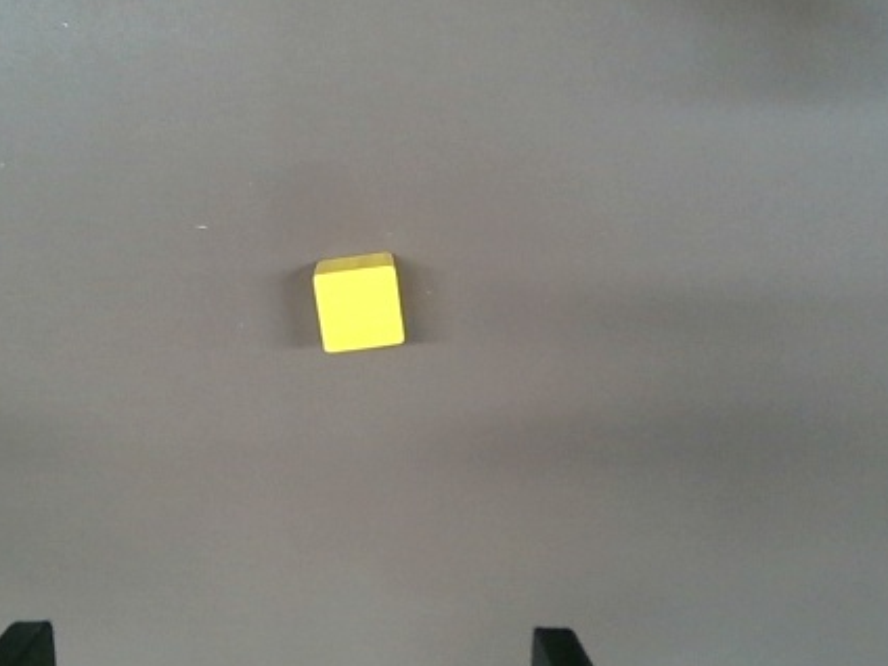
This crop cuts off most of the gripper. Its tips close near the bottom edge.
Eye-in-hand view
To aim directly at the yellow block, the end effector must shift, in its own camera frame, up.
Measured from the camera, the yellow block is 19 inches away.
